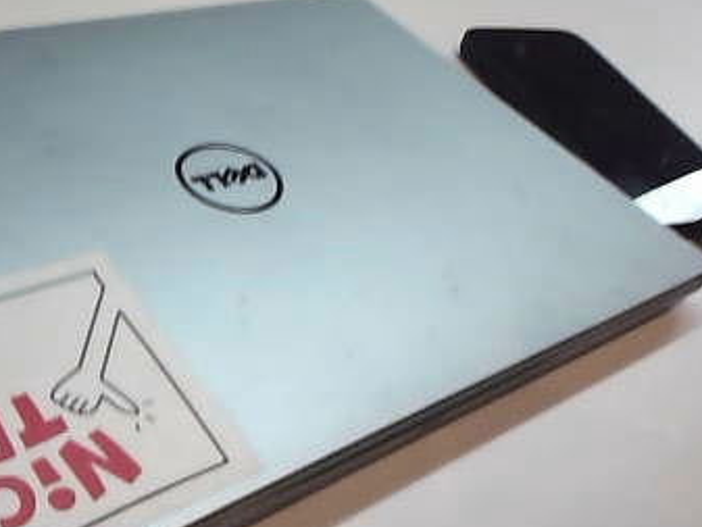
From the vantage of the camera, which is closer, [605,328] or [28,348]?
[28,348]

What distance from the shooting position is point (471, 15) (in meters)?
0.56

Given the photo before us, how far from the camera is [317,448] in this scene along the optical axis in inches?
10.22

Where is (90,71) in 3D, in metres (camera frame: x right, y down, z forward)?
(-0.104, -0.077, 0.367)

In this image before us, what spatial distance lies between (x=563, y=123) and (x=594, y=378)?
0.533 ft

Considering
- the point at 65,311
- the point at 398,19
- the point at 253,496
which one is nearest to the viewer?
the point at 253,496

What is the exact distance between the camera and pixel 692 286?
385 millimetres

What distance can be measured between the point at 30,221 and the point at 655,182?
11.36 inches

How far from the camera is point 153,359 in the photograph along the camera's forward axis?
0.868 ft

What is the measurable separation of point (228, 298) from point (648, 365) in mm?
164

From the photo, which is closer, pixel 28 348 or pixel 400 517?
pixel 28 348

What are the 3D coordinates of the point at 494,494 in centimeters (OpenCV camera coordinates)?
(4.2, 6.9, 29.3)

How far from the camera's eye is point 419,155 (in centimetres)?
39.1

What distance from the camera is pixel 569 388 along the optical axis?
0.34 meters

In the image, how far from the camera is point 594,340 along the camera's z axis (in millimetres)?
348

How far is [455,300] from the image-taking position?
327 mm

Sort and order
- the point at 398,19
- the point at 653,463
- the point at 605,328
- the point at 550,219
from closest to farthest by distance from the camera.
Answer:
the point at 653,463
the point at 605,328
the point at 550,219
the point at 398,19

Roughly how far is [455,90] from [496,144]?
1.67 inches

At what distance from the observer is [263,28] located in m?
0.44

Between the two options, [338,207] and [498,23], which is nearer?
[338,207]

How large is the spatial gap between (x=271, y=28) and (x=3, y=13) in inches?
4.92

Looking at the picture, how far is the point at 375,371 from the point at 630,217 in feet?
0.53

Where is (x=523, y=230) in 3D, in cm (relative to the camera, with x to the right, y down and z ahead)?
(6.5, -1.3, 37.1)
